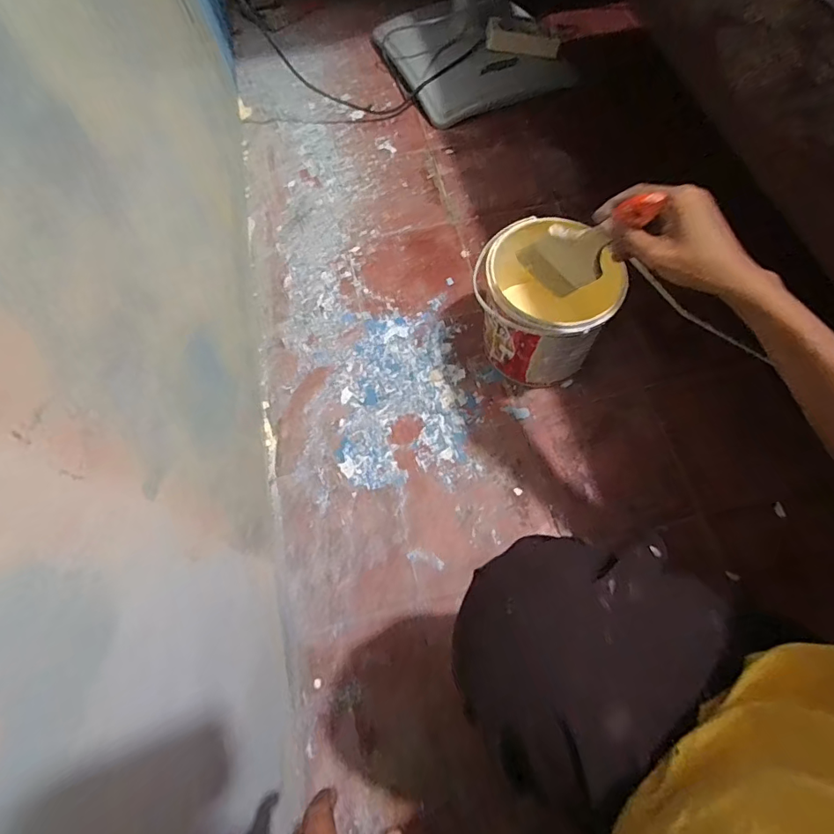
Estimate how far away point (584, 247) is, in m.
0.482
